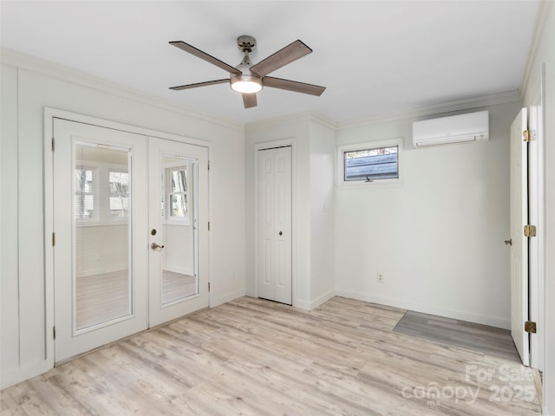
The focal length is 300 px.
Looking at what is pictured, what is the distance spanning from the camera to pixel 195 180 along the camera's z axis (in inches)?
150

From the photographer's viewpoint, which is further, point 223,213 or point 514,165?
point 223,213

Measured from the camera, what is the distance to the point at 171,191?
354 cm

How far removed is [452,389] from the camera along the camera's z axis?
2.21 meters

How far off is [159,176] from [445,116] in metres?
3.47

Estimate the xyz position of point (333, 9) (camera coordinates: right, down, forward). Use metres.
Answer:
(0.35, -1.25, 1.87)

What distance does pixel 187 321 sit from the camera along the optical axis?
3553mm

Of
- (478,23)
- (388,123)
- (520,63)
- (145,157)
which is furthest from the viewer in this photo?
(388,123)

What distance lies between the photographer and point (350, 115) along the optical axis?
161 inches

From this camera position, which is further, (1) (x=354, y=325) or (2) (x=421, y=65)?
(1) (x=354, y=325)

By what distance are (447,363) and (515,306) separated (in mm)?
910

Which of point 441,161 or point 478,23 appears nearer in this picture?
point 478,23

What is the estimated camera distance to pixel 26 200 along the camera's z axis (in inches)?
94.9

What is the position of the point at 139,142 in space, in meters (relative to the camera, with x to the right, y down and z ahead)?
(-1.49, -0.70, 3.19)

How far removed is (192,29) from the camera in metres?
2.07

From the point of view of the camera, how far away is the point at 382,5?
1.84 metres

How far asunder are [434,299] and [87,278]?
3909 millimetres

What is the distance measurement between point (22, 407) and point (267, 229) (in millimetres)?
2989

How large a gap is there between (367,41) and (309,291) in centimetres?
292

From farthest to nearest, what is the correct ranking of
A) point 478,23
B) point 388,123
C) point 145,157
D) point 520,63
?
point 388,123 > point 145,157 > point 520,63 > point 478,23

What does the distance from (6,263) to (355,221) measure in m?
3.80

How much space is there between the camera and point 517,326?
2740 millimetres

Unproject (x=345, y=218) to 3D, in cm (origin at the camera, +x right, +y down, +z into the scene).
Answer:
(101, 16, 438)
